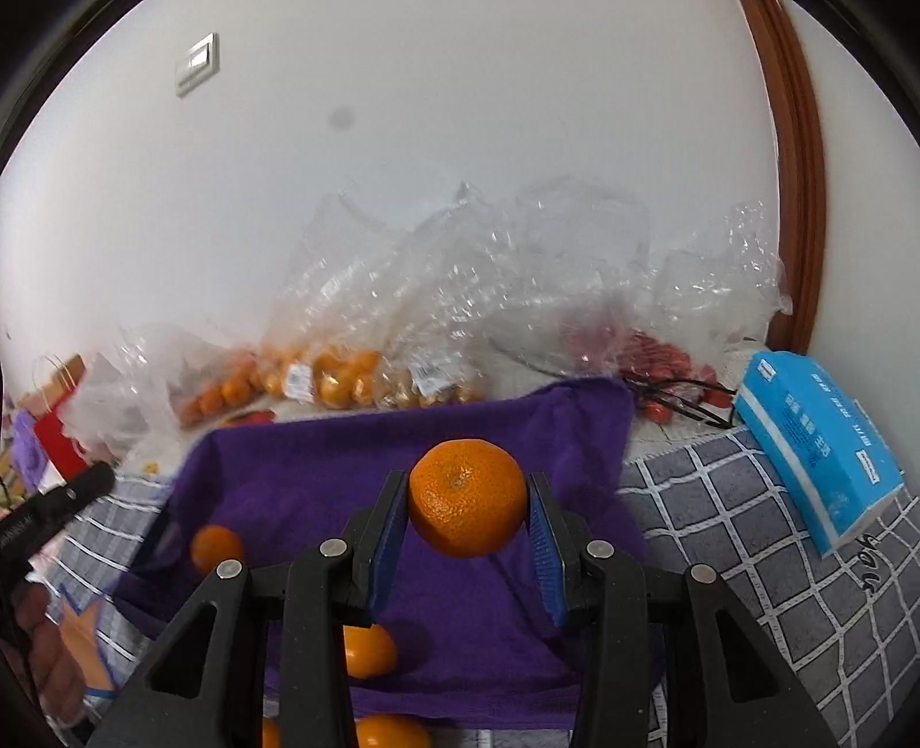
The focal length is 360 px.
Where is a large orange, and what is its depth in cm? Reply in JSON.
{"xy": [467, 489], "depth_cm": 10.2}
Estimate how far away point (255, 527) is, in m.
0.223
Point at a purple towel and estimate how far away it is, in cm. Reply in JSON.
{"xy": [483, 658], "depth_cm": 13.8}
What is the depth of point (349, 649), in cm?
12.7
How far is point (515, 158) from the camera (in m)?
0.318
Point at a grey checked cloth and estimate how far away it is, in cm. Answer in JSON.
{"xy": [710, 502], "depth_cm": 18.7}
